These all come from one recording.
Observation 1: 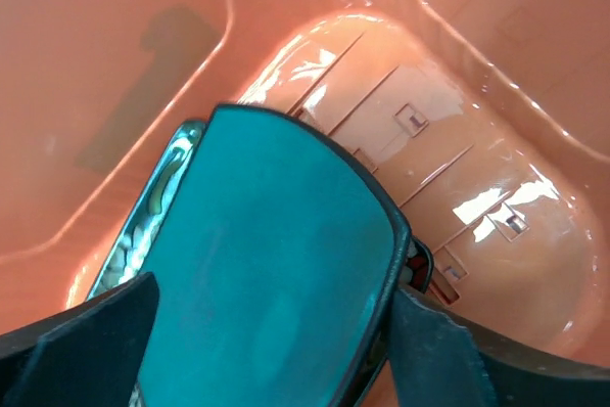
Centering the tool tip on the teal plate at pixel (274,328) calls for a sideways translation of 0.2 cm to the right.
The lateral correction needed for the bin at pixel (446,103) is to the right.
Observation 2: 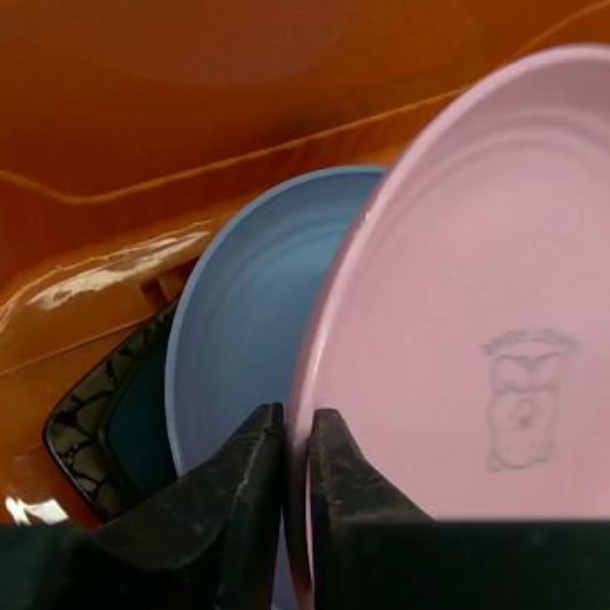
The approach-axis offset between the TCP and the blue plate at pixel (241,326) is 8.0 cm.
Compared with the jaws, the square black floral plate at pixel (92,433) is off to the left.
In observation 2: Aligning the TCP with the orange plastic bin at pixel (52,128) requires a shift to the left.
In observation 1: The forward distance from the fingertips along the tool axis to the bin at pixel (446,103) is 11.8 cm.
